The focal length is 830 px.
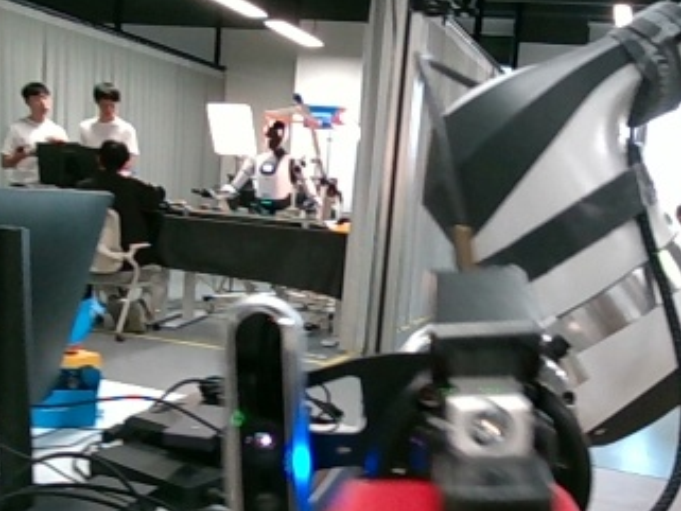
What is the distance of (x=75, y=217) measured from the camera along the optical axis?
1141mm

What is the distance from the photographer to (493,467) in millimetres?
159

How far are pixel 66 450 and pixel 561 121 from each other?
3.376ft

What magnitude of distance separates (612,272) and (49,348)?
3.285 ft

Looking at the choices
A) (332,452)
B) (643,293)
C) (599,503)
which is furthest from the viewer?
(599,503)

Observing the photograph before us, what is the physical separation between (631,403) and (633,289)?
50 mm

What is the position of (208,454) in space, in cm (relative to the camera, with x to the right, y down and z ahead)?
(-17.5, 26.8, 110.2)

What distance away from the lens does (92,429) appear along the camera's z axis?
1.32 metres

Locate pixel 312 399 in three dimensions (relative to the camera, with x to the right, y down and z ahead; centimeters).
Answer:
(-0.9, 4.6, 26.1)

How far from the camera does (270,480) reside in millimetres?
214

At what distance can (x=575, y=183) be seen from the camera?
34.2cm

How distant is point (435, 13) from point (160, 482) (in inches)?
32.46

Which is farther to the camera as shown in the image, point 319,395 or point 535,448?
point 319,395

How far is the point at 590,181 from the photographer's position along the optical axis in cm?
34.3

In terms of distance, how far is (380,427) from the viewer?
0.23m

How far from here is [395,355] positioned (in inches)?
10.16

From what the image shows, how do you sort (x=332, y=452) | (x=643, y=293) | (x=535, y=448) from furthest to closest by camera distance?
(x=643, y=293) → (x=332, y=452) → (x=535, y=448)

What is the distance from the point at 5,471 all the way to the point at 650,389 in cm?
81.5

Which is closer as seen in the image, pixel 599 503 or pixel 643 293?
pixel 643 293

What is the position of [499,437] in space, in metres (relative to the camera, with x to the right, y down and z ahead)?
(0.033, 0.038, 0.168)

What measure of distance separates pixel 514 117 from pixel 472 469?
0.22 meters

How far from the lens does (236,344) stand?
0.719 feet

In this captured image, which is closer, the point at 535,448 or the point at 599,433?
the point at 535,448
